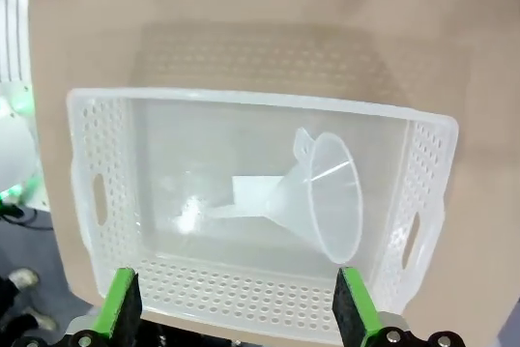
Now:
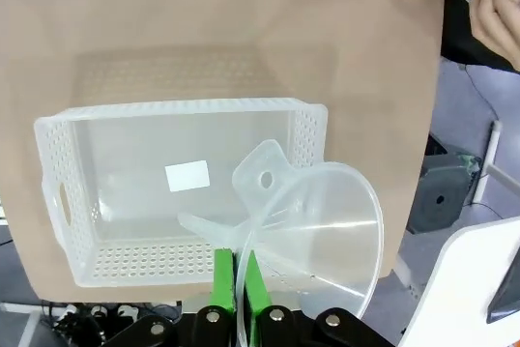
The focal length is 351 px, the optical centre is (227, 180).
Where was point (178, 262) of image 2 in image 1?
[226, 298]
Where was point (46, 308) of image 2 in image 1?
hidden
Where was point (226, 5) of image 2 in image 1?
out of view
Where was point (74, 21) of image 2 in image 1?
out of view
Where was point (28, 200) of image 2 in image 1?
hidden
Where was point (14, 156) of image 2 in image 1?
[63, 134]
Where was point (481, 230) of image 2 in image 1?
out of view
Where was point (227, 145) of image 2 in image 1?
[317, 162]
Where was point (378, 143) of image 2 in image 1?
[510, 190]
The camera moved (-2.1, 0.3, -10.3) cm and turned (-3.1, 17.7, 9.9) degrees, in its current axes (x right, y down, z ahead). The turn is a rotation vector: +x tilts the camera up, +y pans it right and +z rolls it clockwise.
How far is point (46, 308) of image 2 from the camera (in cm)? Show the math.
Match in image 1: hidden, so can't triangulate
Depth ≈ 156.9 cm
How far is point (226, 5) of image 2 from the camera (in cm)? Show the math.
Match in image 1: out of view, so can't triangulate
Depth ≈ 34.3 cm
